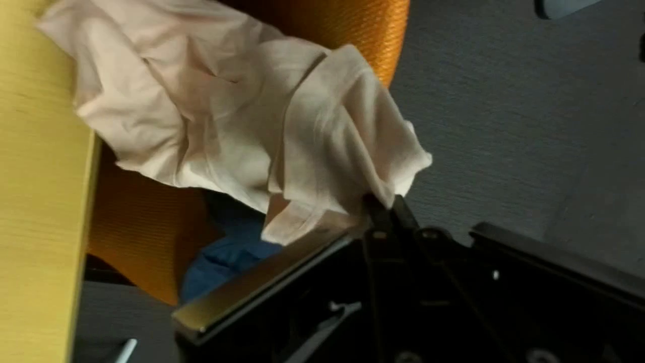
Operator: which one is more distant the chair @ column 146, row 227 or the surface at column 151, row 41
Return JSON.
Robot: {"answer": "chair @ column 146, row 227"}
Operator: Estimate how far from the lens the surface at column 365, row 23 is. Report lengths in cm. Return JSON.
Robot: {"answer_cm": 33.8}
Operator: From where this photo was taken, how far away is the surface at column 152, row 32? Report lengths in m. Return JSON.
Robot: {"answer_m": 0.228}
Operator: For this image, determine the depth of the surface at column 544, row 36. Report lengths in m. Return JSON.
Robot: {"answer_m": 1.257}
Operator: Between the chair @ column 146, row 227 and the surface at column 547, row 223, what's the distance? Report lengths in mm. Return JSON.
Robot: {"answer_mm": 1615}
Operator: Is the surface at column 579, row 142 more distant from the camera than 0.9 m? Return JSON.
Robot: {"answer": true}
